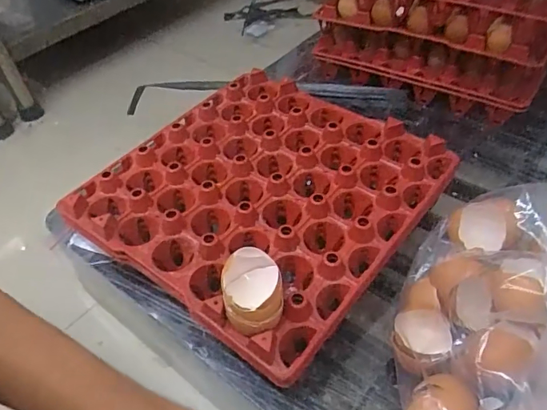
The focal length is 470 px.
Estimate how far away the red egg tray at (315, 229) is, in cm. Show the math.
Endpoints: (67, 193), (301, 374)
Real size ≈ 29.1 cm
Size in the image = √((301 - 67)² + (374 - 193)²) = 296 px
Depth = focal length × real size / size in the image = 470 × 29.1 / 296 = 46.2 cm
